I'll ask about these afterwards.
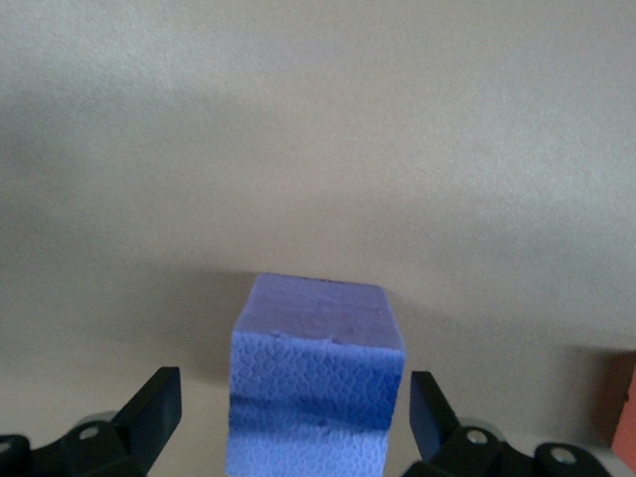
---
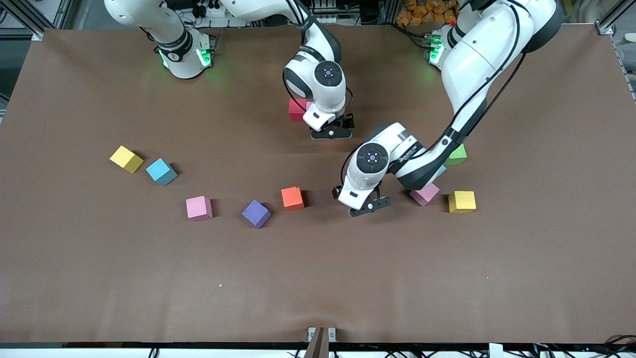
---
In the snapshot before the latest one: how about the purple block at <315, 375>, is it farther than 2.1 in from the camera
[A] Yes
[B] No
[A] Yes
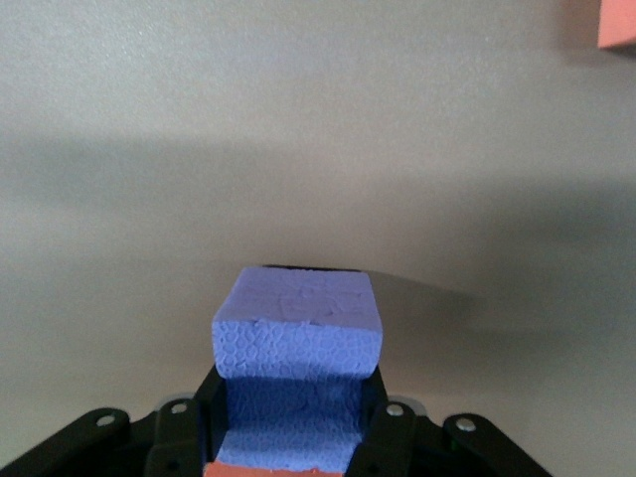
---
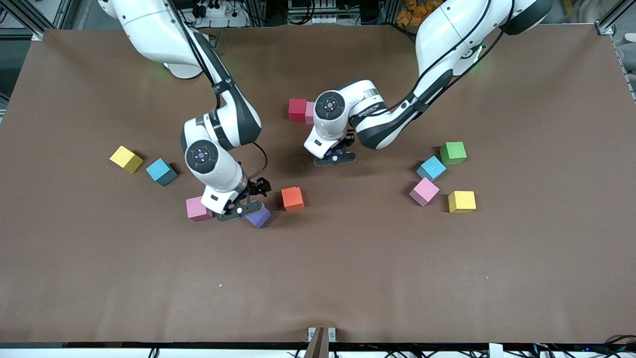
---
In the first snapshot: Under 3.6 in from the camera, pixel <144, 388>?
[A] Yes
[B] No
[B] No
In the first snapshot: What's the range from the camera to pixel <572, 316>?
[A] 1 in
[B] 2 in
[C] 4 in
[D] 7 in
[D] 7 in
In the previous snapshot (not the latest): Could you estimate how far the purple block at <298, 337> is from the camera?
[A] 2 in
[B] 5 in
[B] 5 in
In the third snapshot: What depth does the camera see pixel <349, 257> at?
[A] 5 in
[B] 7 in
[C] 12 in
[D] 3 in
[B] 7 in
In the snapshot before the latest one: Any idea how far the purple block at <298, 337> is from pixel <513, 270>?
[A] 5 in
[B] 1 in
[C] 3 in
[A] 5 in
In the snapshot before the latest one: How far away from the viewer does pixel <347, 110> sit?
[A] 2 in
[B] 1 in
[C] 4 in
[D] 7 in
[D] 7 in
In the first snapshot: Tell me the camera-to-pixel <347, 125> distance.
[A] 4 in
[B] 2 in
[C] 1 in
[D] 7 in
[D] 7 in
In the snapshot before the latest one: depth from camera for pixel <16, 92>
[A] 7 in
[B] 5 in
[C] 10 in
[A] 7 in
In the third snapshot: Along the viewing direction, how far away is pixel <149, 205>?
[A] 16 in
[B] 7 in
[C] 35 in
[B] 7 in
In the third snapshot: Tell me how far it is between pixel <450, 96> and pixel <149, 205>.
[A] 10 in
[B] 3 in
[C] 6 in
[C] 6 in
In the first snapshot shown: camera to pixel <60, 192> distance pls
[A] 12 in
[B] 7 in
[B] 7 in
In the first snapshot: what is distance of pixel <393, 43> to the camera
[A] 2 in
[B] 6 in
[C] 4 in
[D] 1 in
[B] 6 in
